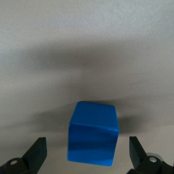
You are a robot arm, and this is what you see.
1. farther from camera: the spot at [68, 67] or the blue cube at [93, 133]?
The spot at [68, 67].
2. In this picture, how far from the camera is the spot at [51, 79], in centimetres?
Approx. 17.8 cm.
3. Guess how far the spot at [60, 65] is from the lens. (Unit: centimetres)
Approx. 17.1 cm.
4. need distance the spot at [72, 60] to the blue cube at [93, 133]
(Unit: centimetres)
Approx. 8.6 cm.
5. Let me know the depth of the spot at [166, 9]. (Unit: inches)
Approx. 5.5 in.
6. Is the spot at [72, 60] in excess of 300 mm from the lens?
No.
